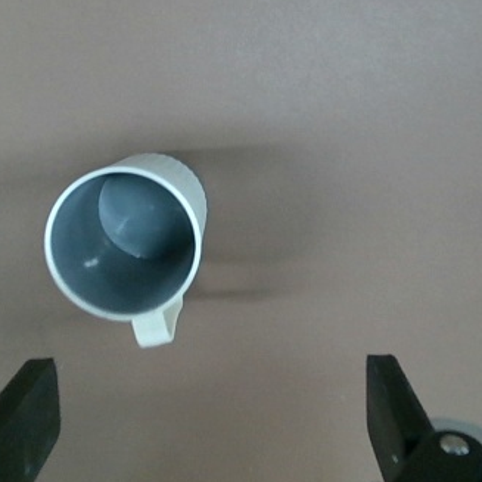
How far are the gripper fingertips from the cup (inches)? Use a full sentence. Measured from the fingertips, the cup is 9.7 inches away.
